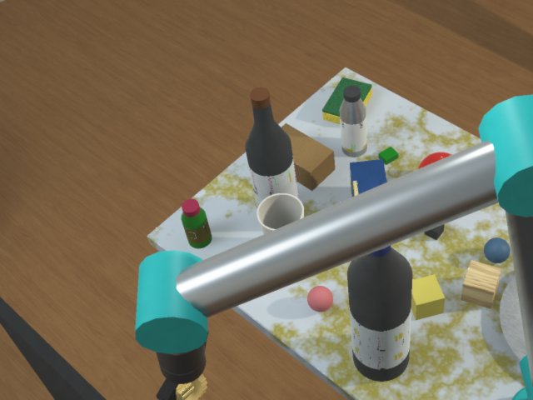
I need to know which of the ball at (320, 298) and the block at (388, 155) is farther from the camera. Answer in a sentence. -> Of the ball at (320, 298) and the block at (388, 155), the more distant from the viewpoint is the block.
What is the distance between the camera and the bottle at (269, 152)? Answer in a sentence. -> The bottle at (269, 152) appears at a camera distance of 1.33 meters.
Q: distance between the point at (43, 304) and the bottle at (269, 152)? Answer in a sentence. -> Between the point at (43, 304) and the bottle at (269, 152), the distance is 1.44 meters.
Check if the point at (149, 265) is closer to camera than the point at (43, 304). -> Yes
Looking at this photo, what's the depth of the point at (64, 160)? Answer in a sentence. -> Along the camera's viewing axis, the point at (64, 160) is 2.90 meters out.
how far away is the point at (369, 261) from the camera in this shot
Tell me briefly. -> The depth of the point at (369, 261) is 1.08 meters.
